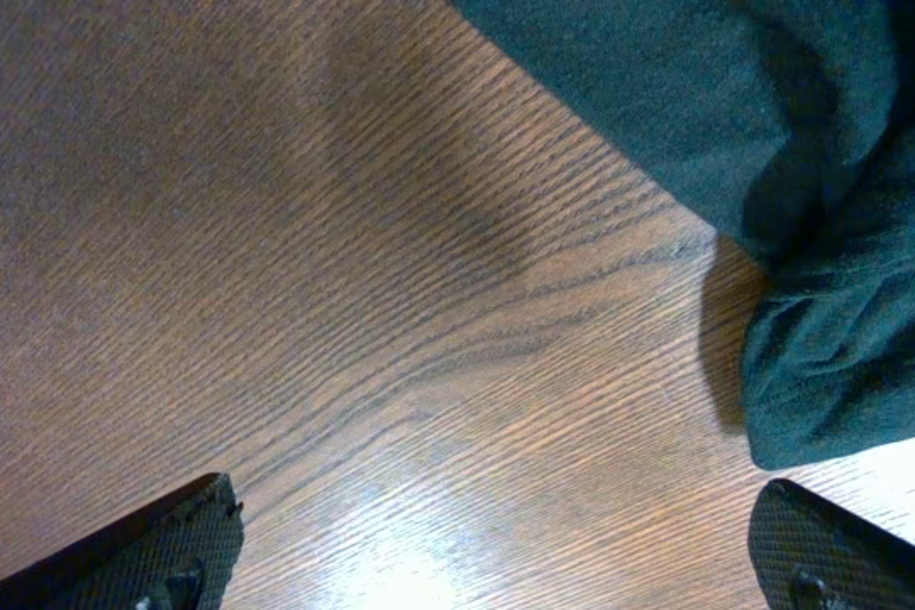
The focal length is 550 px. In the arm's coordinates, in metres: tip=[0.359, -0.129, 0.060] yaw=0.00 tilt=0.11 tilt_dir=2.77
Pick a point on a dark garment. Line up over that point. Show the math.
Dark garment: at (829, 119)
Spot straight below the gripper: (521, 333)
Offset right in the picture ≈ 0.065 m
Offset up in the picture ≈ 0.061 m
Picture right, in the arm's axes = (cos(yaw), sin(yaw)) = (cos(0.00), sin(0.00)) = (1.000, 0.000)
Picture up, in the arm's axes = (-sin(yaw), cos(yaw)) = (0.000, 1.000)
Move = offset right * picture right + offset up * picture up = 0.065 * (1.000, 0.000) + 0.061 * (0.000, 1.000) = (0.065, 0.061) m
Target = tip + move = (0.359, -0.129) + (0.065, 0.061) = (0.424, -0.068) m
Distance to move = sqrt(0.065^2 + 0.061^2) = 0.089 m
Lined up to begin with (within 0.02 m)? 0.089 >= 0.02, so no
